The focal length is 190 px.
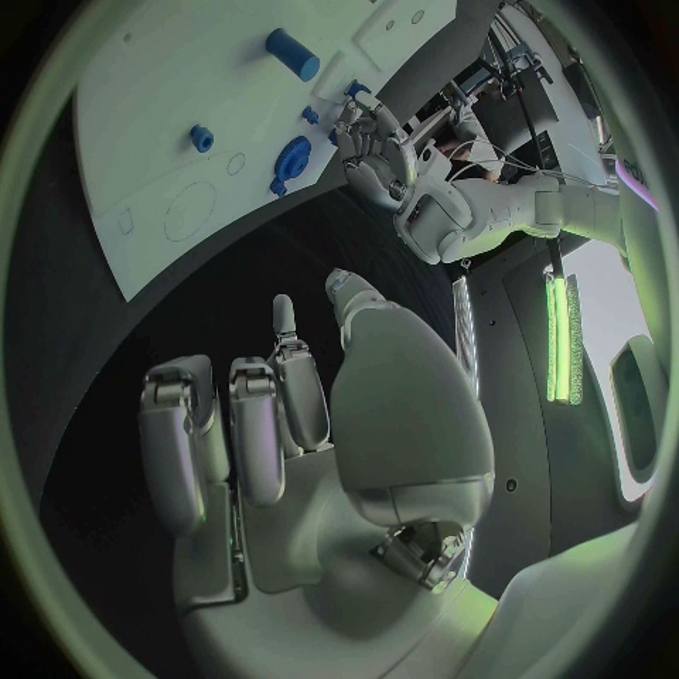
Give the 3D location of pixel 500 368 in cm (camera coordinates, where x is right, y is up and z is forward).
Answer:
(149.9, -21.3, 133.5)

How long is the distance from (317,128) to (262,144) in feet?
0.335

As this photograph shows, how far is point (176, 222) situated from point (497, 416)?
1.903 m

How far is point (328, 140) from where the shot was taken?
265mm

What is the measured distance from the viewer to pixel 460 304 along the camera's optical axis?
2082 mm

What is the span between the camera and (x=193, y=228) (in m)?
0.170

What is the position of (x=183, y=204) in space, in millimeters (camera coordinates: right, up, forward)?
(-147, 105, 132)

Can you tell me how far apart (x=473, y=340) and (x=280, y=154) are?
7.170 ft

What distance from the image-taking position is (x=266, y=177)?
0.734ft

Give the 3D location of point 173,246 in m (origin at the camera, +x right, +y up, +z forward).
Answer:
(-0.181, 0.083, 0.159)

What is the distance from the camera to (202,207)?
162 millimetres

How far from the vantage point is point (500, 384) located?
1.274 metres

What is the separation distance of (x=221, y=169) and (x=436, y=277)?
229.2cm

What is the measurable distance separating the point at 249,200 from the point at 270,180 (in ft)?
0.130

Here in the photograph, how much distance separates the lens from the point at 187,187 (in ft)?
0.404

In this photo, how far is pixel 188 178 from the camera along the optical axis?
118mm

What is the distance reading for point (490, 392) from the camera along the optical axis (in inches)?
51.77
